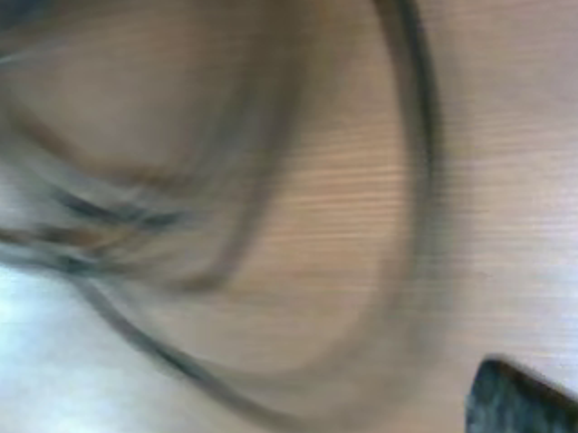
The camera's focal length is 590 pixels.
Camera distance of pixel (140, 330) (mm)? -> Pixel (140, 330) sits about 218 mm away.
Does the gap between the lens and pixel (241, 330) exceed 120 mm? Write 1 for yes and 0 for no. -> 1
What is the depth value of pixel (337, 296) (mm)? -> It's roughly 190 mm from the lens.
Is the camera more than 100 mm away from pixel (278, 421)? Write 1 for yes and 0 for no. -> 1
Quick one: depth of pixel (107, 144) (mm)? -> It's 198 mm away.
